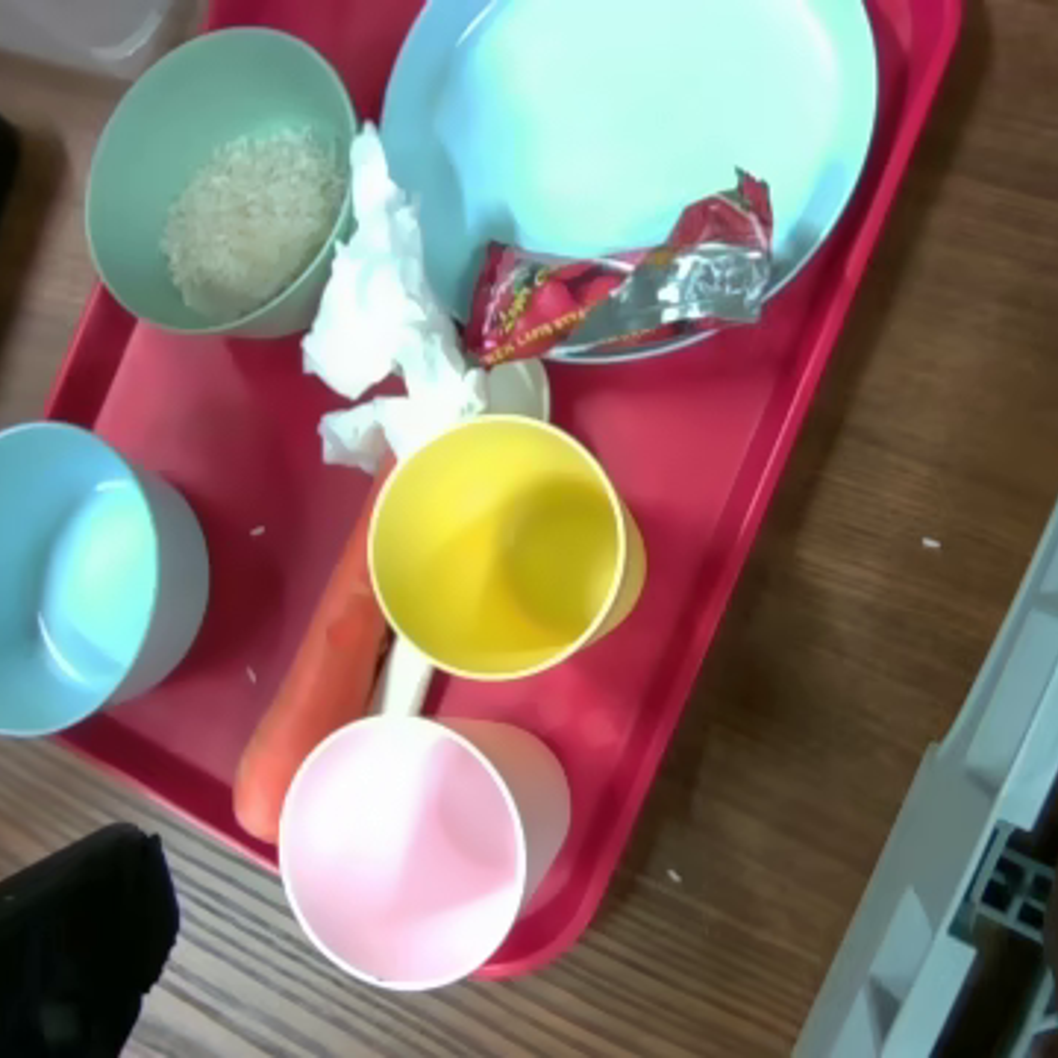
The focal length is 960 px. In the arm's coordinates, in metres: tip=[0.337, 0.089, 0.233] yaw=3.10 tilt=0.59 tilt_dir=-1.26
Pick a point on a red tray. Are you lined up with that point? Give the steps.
Red tray: pixel (207, 407)
Going straight down, the gripper lands at: (757, 710)
Offset right in the picture ≈ -0.228 m
Offset up in the picture ≈ 0.121 m
Picture right, in the arm's axes = (cos(yaw), sin(yaw)) = (cos(3.10), sin(3.10)) = (-0.999, 0.042)
Picture up, in the arm's axes = (-sin(yaw), cos(yaw)) = (-0.042, -0.999)
Move = offset right · picture right + offset up · picture up = -0.228 · (-0.999, 0.042) + 0.121 · (-0.042, -0.999) = (0.223, -0.130) m
Goal = tip + move = (0.337, 0.089) + (0.223, -0.130) = (0.560, -0.041) m
Distance to move = √(0.223² + (-0.130)²) = 0.258 m
Lined up (within 0.02 m)? 0.258 ≥ 0.02, so no
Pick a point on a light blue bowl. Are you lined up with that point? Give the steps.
Light blue bowl: pixel (57, 562)
Going straight down, the gripper lands at: (757, 710)
Offset right in the picture ≈ -0.298 m
Offset up in the picture ≈ 0.055 m
Picture right, in the arm's axes = (cos(yaw), sin(yaw)) = (cos(3.10), sin(3.10)) = (-0.999, 0.042)
Picture up, in the arm's axes = (-sin(yaw), cos(yaw)) = (-0.042, -0.999)
Move = offset right · picture right + offset up · picture up = -0.298 · (-0.999, 0.042) + 0.055 · (-0.042, -0.999) = (0.295, -0.067) m
Goal = tip + move = (0.337, 0.089) + (0.295, -0.067) = (0.632, 0.022) m
Distance to move = √(0.295² + (-0.067)²) = 0.303 m
Lined up (within 0.02 m)? 0.303 ≥ 0.02, so no
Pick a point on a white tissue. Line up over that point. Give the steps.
White tissue: pixel (383, 333)
Going straight down, the gripper lands at: (757, 710)
Offset right in the picture ≈ -0.118 m
Offset up in the picture ≈ 0.125 m
Picture right, in the arm's axes = (cos(yaw), sin(yaw)) = (cos(3.10), sin(3.10)) = (-0.999, 0.042)
Picture up, in the arm's axes = (-sin(yaw), cos(yaw)) = (-0.042, -0.999)
Move = offset right · picture right + offset up · picture up = -0.118 · (-0.999, 0.042) + 0.125 · (-0.042, -0.999) = (0.113, -0.130) m
Goal = tip + move = (0.337, 0.089) + (0.113, -0.130) = (0.450, -0.041) m
Distance to move = √(0.113² + (-0.130)²) = 0.172 m
Lined up already (within 0.02 m)? 0.172 ≥ 0.02, so no
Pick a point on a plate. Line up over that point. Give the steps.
Plate: pixel (580, 116)
Going straight down, the gripper lands at: (757, 710)
Offset right in the picture ≈ -0.064 m
Offset up in the picture ≈ 0.225 m
Picture right, in the arm's axes = (cos(yaw), sin(yaw)) = (cos(3.10), sin(3.10)) = (-0.999, 0.042)
Picture up, in the arm's axes = (-sin(yaw), cos(yaw)) = (-0.042, -0.999)
Move = offset right · picture right + offset up · picture up = -0.064 · (-0.999, 0.042) + 0.225 · (-0.042, -0.999) = (0.054, -0.227) m
Goal = tip + move = (0.337, 0.089) + (0.054, -0.227) = (0.391, -0.138) m
Distance to move = √(0.054² + (-0.227)²) = 0.233 m
Lined up already (within 0.02 m)? 0.233 ≥ 0.02, so no
